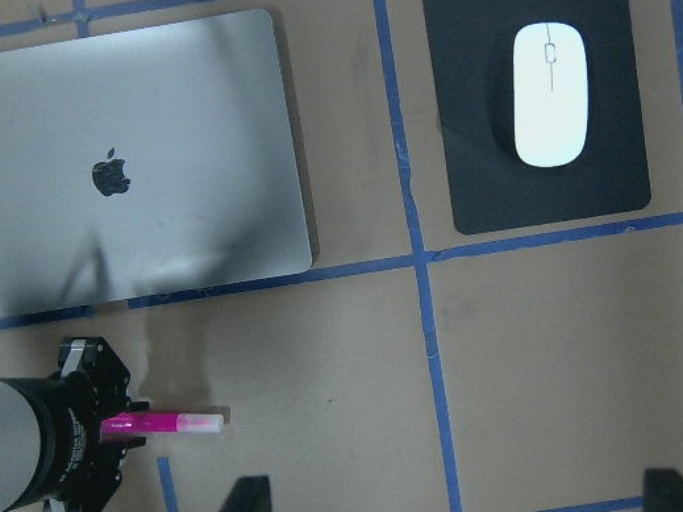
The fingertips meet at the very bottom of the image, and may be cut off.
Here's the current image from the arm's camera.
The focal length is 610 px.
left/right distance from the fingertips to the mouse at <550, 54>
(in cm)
To line the gripper up with the mouse at <550, 54>, it needs to move 9.5 centimeters to the right.
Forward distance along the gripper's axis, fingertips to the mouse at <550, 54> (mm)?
Counting only the direction the gripper points, the mouse at <550, 54> is ahead of the jaw tips by 332 millimeters.
